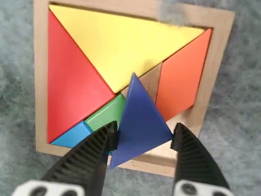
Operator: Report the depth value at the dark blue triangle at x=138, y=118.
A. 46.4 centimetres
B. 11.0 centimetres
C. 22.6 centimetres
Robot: B. 11.0 centimetres
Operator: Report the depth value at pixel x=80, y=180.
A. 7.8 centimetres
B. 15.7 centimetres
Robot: A. 7.8 centimetres
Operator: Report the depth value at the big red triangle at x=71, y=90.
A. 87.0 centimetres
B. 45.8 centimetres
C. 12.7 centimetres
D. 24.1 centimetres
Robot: C. 12.7 centimetres
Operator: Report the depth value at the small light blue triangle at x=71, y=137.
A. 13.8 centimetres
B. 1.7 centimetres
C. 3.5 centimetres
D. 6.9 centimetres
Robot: A. 13.8 centimetres
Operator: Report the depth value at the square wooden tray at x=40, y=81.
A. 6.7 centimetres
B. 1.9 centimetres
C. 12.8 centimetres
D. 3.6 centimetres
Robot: C. 12.8 centimetres
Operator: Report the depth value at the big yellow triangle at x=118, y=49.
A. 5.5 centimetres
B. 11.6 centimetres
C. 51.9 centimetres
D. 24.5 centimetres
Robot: B. 11.6 centimetres
